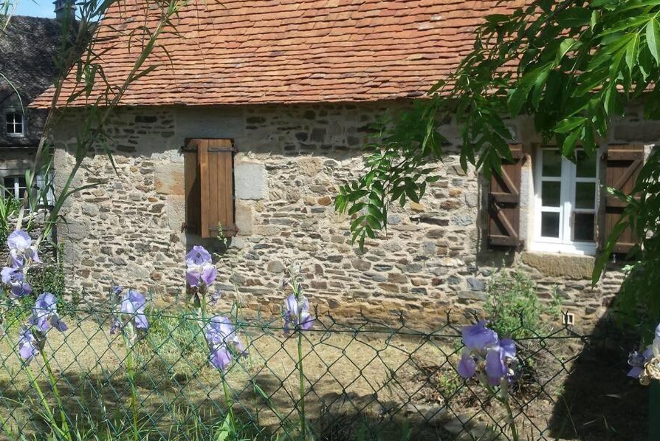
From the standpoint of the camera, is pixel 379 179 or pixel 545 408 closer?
pixel 379 179

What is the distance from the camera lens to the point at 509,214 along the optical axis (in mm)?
8448

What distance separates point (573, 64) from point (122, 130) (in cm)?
832

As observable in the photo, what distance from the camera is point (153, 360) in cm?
799

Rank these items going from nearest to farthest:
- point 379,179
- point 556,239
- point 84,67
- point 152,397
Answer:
point 84,67 → point 379,179 → point 152,397 → point 556,239

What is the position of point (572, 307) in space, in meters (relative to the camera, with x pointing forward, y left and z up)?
(8.39, -2.48, -0.89)

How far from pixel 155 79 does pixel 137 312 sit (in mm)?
7433

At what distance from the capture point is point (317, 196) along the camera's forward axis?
9.43m

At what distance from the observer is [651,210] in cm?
294

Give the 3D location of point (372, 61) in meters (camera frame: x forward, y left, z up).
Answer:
(9.08, -0.47, 1.74)

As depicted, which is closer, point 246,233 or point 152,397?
point 152,397

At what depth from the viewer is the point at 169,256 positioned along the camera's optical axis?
1034 cm

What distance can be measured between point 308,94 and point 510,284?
298 centimetres

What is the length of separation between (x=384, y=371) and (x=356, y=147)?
2.60 meters

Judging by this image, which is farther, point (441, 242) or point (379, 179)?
point (441, 242)

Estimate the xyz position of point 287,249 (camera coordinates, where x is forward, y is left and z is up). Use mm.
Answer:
(9713, 497, -338)

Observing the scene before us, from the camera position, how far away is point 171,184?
10.2 meters

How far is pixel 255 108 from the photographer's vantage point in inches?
376

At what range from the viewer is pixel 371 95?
28.3ft

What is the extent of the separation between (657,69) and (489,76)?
2.73 feet

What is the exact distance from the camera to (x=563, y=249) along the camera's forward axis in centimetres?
851

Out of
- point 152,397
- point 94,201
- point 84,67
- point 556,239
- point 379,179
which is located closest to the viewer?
point 84,67

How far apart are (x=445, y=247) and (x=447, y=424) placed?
123 inches
